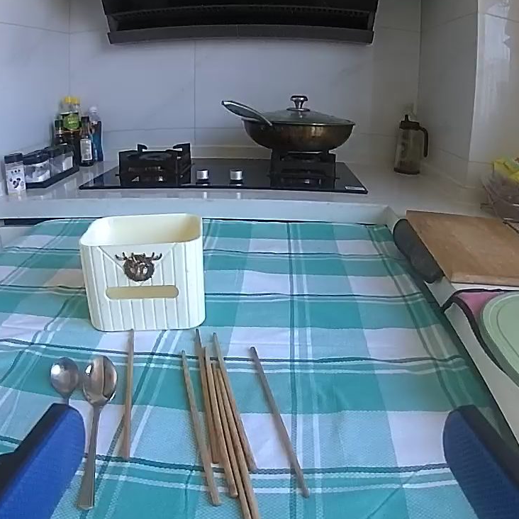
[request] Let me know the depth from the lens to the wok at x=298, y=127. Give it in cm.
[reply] Looks like 107.6 centimetres.
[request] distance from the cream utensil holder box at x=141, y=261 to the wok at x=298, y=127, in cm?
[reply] ~70.0 centimetres
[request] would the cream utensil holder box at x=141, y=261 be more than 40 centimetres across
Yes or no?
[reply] no
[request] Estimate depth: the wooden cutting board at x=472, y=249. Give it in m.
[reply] 0.664 metres.
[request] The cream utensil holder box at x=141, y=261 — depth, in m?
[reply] I'd estimate 0.533 metres.
